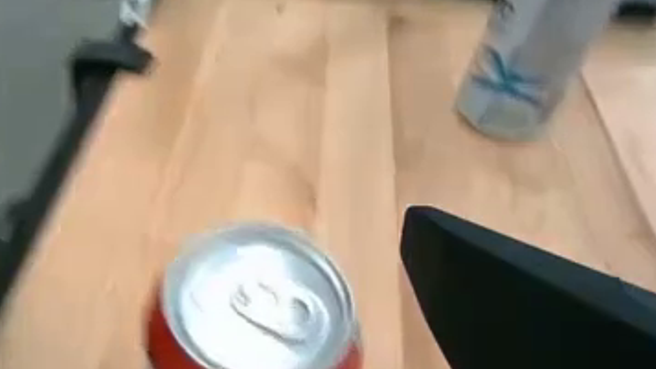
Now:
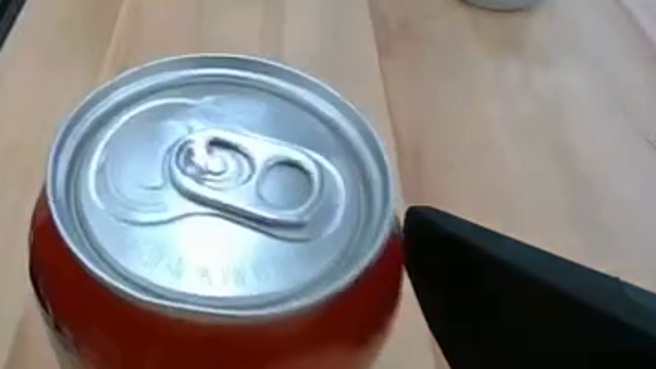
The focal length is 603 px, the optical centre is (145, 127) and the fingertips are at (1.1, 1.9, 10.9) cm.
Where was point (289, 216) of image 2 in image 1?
[294, 333]
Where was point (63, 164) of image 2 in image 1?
[173, 283]
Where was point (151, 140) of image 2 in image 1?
[224, 278]
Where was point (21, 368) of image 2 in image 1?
out of view
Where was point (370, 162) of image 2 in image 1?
[344, 303]
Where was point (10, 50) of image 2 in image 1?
[96, 141]
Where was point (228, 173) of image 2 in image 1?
[263, 304]
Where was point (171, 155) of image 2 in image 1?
[235, 289]
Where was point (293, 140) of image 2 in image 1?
[302, 286]
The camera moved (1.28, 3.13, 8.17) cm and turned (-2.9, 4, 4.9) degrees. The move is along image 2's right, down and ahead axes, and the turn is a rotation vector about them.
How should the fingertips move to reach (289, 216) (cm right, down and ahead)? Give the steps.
Same point in image 1: (294, 333)
Lens distortion: small
With the camera's turn undone = (294, 333) rotated by (2.9, -4, -4.9) degrees = (263, 285)
Parallax in y = 285 - 216 = 69 px
Pixels from centre = 285 - 127 = 158 px
Depth = (focal length * move down - pixels from centre * move ahead) / parallax = (603 * 3.13 - 158 * 8.17) / 69 = (1887.39 - 1290.86) / 69 = 596.53 / 69 = 8.6 cm
Right of the camera = (x - centre x) * depth / focal length = (289 - 145) * 8.6 / 603 = 2.1 cm
Down from the camera = (y - centre y) * depth / focal length = (216 - 127) * 8.6 / 603 = 1.3 cm
Offset = (right, down, depth) - fingertips = (2.1, 1.3, 8.6) - (1.1, 1.9, 10.9) = (1.0, -0.6, -2.3) cm
Between the fingers? maybe
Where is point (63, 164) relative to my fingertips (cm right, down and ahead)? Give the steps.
Same point in image 1: (173, 283)
Lens distortion: small
With the camera's turn undone = (173, 283) rotated by (2.9, -4, -4.9) degrees = (143, 250)
Parallax in y = 250 - 164 = 86 px
Pixels from centre = 250 - 127 = 123 px
Depth = (focal length * move down - pixels from centre * move ahead) / parallax = (603 * 3.13 - 123 * 8.17) / 86 = (1887.39 - 1004.91) / 86 = 882.48 / 86 = 10.3 cm
Right of the camera = (x - centre x) * depth / focal length = (63 - 145) * 10.3 / 603 = -1.4 cm
Down from the camera = (y - centre y) * depth / focal length = (164 - 127) * 10.3 / 603 = 0.6 cm
Offset = (right, down, depth) - fingertips = (-1.4, 0.6, 10.3) - (1.1, 1.9, 10.9) = (-2.5, -1.3, -0.6) cm
Between the fingers? maybe
